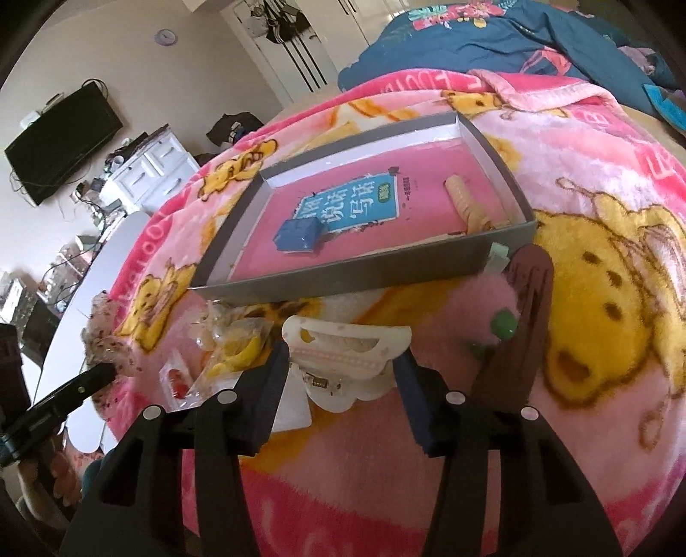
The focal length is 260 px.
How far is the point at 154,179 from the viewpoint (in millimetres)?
1124

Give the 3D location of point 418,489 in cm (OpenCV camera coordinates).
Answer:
(3.7, 10.1, 9.4)

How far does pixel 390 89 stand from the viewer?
42.8 cm

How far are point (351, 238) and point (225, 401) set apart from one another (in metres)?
0.186

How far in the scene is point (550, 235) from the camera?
5.76 inches

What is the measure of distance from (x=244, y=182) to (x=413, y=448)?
1.728 ft

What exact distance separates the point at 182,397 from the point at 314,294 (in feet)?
0.484

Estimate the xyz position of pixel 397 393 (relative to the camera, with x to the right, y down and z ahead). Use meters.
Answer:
(0.031, 0.061, 0.133)

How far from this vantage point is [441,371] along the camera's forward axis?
0.431ft

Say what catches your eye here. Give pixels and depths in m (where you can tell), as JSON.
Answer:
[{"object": "red stud", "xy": [176, 379], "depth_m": 0.191}, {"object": "blue printed label", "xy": [352, 206], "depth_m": 0.263}, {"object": "beige ribbed comb-like clip", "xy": [465, 204], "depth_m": 0.184}, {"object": "long dark brown hair barrette", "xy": [521, 317]}, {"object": "small dark blue cube-shaped box", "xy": [298, 234], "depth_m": 0.232}]

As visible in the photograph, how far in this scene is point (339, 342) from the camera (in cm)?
12.3

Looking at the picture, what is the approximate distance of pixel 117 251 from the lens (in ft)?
2.941

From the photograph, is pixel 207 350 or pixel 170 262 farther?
pixel 170 262

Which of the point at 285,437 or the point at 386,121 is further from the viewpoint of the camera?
the point at 386,121

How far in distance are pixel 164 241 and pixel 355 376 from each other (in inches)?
22.19

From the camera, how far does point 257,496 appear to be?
4.70 inches

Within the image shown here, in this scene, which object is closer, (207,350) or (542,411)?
(542,411)

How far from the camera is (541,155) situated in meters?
0.193
